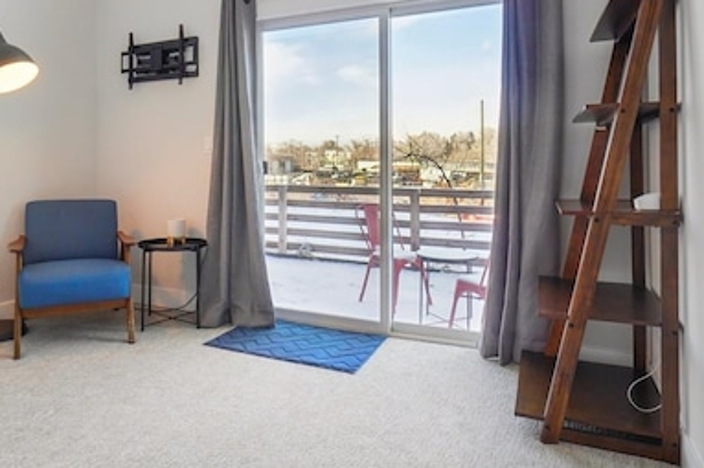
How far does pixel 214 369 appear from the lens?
8.77ft

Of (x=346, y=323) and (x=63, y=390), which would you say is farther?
(x=346, y=323)

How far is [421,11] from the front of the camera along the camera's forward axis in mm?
3086

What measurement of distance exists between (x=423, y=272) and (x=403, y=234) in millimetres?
264

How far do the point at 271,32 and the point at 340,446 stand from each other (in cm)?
263

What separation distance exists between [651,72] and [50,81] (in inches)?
142

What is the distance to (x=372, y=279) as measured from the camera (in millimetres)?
3394

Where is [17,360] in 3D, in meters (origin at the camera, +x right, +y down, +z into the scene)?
(-1.77, 0.67, 2.63)

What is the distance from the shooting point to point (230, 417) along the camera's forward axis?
2173 millimetres

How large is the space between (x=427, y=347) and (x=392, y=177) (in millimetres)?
1011

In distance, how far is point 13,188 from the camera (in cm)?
328

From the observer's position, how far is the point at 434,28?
3089 mm

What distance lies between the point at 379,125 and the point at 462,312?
122 centimetres

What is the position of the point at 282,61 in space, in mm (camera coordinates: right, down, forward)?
(-476, -1165, 3443)

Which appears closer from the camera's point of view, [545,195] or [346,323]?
[545,195]

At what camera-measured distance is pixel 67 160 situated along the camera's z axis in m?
3.63

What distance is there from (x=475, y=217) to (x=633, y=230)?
2.53 ft

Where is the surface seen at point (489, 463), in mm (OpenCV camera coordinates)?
(460, 785, 1951)

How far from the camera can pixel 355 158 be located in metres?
3.31

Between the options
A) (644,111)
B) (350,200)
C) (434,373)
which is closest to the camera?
(644,111)

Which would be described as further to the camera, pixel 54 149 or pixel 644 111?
pixel 54 149

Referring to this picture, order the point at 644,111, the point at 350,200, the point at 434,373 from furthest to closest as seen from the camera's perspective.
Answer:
1. the point at 350,200
2. the point at 434,373
3. the point at 644,111

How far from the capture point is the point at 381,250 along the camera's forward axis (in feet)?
10.8
